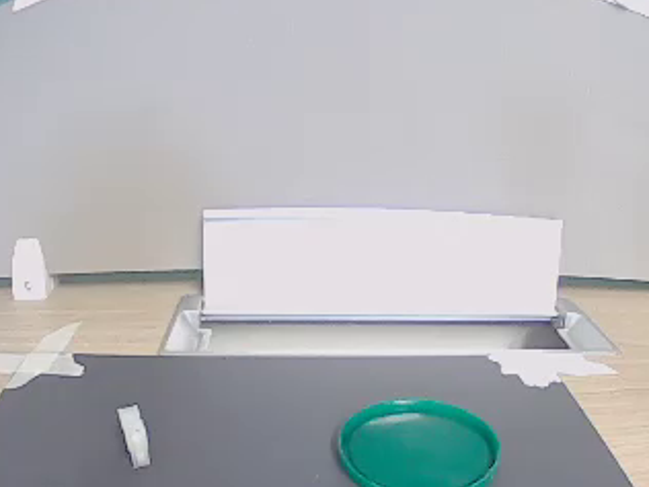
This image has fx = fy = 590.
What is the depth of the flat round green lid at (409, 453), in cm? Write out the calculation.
Real span ≈ 8.6 cm
Endpoints: (337, 453), (500, 453)
Span in pixels = 500 - 337 = 163 px
Distance from the camera = focal length · real span / span in pixels = 590 · 8.6 / 163 = 31.1 cm
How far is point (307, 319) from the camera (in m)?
0.494
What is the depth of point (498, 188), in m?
0.485
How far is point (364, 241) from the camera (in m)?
0.478
